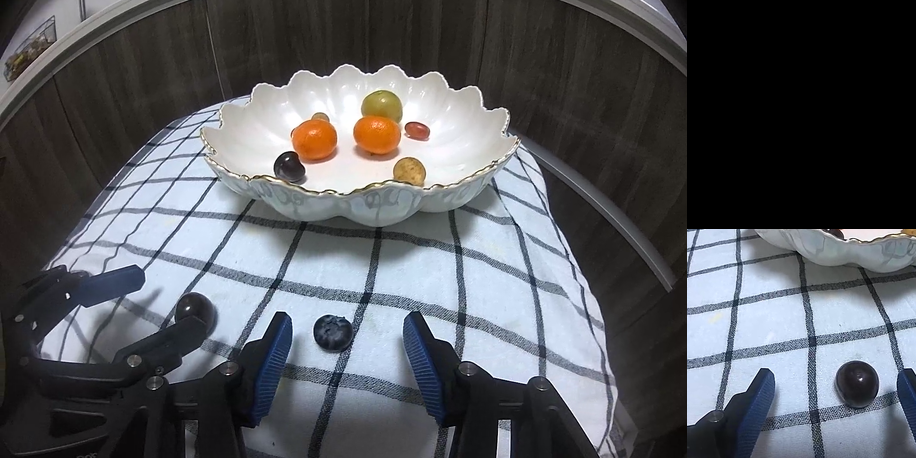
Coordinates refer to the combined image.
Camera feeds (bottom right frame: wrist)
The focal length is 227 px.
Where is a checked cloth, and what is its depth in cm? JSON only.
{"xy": [709, 320], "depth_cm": 16.8}
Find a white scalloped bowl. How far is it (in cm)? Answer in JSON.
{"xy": [886, 254], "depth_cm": 15.2}
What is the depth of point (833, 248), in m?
0.153
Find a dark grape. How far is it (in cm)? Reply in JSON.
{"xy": [856, 384], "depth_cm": 12.2}
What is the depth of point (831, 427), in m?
0.123
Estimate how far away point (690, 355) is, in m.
0.146
